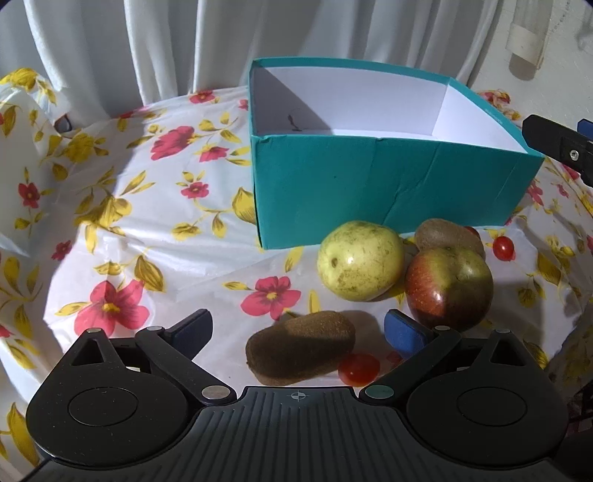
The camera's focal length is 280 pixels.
Which way should the camera turn, right or left, for the teal box at column 394, row 146 to leave the frame before whatever is at the centre of the current view does?
A. right
B. left
B

Suppose the arm on whichever side of the frame is closer handles the teal box at column 394, row 146. Is that the right-side arm?
A. yes
B. no
A

